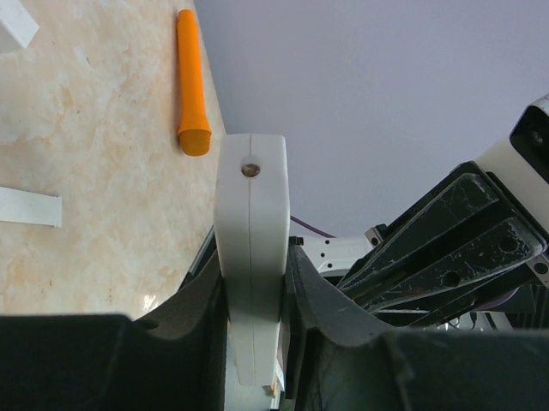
Determine whether point [230, 49] is located at a distance greater than 10 inches from the camera.
yes
How much farther off is point [271, 23] than point [98, 246]? Roughly is fine. Reply in plain English.
About 14 inches.
is point [208, 244] closer than 10 inches to the camera
no
What's the distance to point [464, 32] from the camera position? Roughly is fine. Reply in plain English.
Its depth is about 27 inches.
